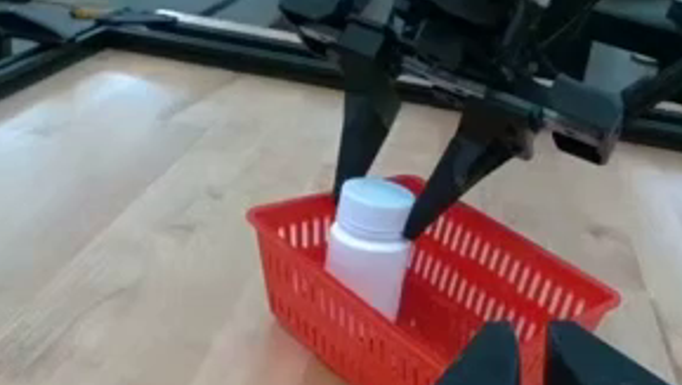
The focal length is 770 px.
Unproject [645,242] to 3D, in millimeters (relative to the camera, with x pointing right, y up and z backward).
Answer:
(217, -35, -521)

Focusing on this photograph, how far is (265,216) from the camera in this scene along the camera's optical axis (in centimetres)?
38.4

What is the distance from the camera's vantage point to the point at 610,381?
0.080 meters

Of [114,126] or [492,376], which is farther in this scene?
[114,126]

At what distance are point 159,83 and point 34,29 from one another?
11.5 cm

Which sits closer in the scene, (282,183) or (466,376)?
(466,376)

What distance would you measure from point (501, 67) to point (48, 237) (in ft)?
0.877

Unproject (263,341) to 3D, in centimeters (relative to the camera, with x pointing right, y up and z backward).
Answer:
(-3.7, -7.3, -38.0)

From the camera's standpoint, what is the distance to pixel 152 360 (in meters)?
0.361

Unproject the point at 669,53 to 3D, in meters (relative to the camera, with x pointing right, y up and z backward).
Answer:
(0.429, 0.183, -0.954)

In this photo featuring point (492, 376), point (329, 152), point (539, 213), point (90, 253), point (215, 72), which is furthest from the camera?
point (215, 72)

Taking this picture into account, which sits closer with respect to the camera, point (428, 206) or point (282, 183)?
point (428, 206)

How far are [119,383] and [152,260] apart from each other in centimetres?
10.3

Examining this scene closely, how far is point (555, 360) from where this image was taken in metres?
0.091

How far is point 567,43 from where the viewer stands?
3.576 feet

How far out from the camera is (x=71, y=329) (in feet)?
1.241

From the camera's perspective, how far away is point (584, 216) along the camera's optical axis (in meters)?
0.547

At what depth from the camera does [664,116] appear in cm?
72.4

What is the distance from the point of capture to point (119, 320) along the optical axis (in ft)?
1.270

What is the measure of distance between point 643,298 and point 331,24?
9.78 inches

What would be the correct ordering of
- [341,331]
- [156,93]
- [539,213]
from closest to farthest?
[341,331]
[539,213]
[156,93]

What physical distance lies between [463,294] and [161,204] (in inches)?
7.93

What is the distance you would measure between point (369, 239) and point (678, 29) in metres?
0.739
